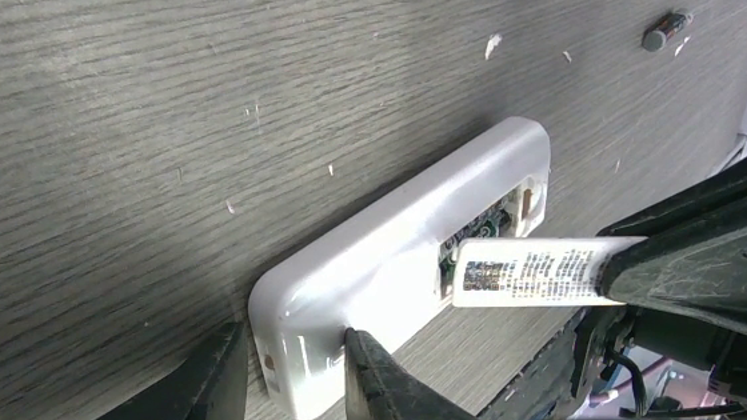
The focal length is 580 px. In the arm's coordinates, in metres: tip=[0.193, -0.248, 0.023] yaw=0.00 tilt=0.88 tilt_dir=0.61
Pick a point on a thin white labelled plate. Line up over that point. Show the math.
Thin white labelled plate: pixel (524, 272)
Where the gripper would land: (290, 336)
Offset right in the image ≈ 0.068 m
Offset up in the image ≈ 0.006 m
Image right, in the arm's axes = (cos(yaw), sin(yaw)) = (cos(0.00), sin(0.00)) = (1.000, 0.000)
Image up, in the arm's axes = (-sin(yaw), cos(yaw)) = (0.000, 1.000)
Move = offset right × image right + offset up × image up = 0.068 × (1.000, 0.000) + 0.006 × (0.000, 1.000) = (0.068, 0.006) m
New position = tip + move = (0.193, -0.248) + (0.068, 0.006) = (0.261, -0.242) m
Length of the move = √(0.068² + 0.006²) = 0.068 m
Lined up already (within 0.02 m)? 0.068 ≥ 0.02, so no
